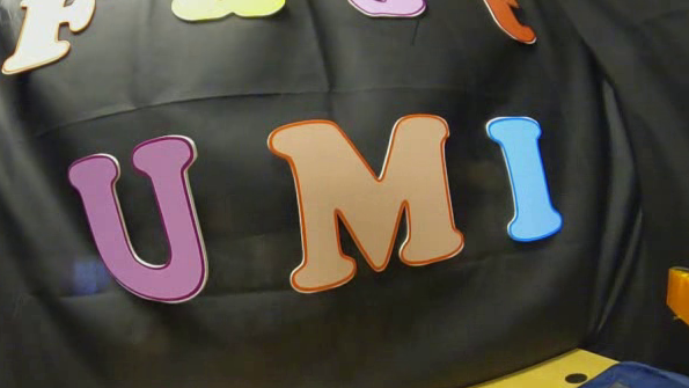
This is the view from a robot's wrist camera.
Question: camera to the spot at [510, 39] longer than camera to the spot at [240, 57]?
Answer: Yep

Question: How much distance separates the camera from the spot at [96, 124]?
Answer: It's about 57cm away.

Question: camera to the spot at [297, 102] distance pls
Answer: 65cm.

Question: What is the depth value of the spot at [175, 212]?
Answer: Depth: 57cm.

Question: What depth does the camera see the spot at [77, 77] at?
Answer: 58cm.

